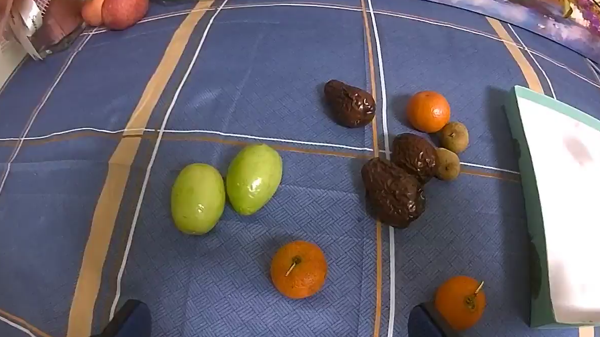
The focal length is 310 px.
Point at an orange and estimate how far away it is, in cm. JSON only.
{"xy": [298, 269], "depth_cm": 18.4}
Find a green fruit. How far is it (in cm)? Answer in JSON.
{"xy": [197, 194], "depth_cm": 20.4}
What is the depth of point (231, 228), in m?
0.225
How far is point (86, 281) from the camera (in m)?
0.217
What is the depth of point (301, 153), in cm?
24.6
